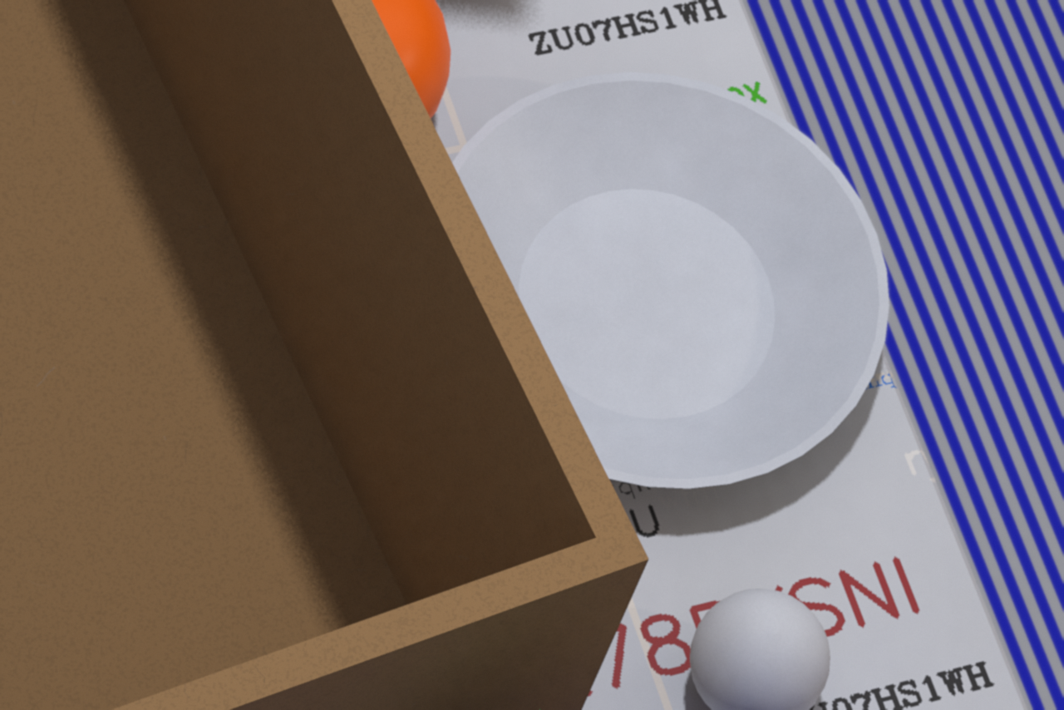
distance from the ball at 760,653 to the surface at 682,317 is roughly thirteen centimetres
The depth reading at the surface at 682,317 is one hundred nineteen centimetres.
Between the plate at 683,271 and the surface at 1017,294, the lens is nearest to the plate at 683,271.
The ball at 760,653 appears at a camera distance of one hundred ten centimetres.
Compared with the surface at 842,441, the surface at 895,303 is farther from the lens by one hundred thirteen centimetres.
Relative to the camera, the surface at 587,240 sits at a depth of one hundred twenty centimetres.
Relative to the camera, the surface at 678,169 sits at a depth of one hundred twenty-one centimetres.
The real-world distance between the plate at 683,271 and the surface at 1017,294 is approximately one hundred sixteen centimetres.
